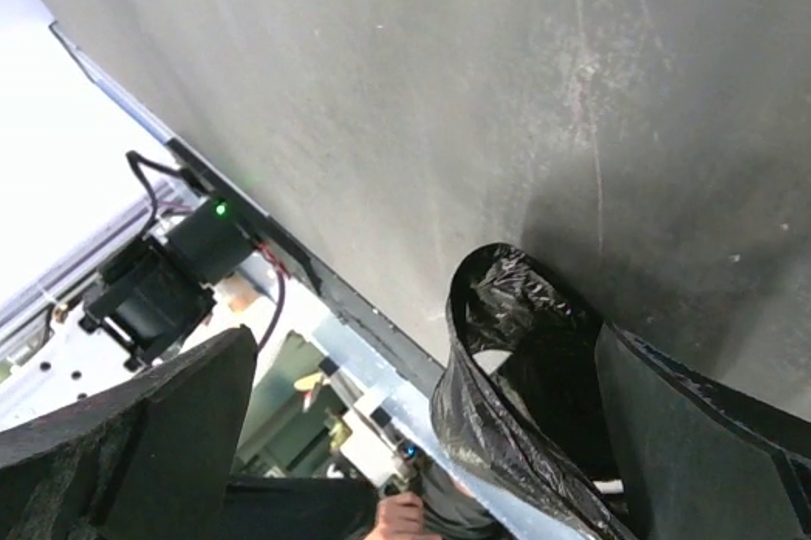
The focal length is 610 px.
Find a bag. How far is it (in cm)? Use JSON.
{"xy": [525, 423], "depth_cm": 14.8}
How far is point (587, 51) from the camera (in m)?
0.11
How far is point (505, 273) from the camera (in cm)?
19.0
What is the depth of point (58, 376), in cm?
45.7
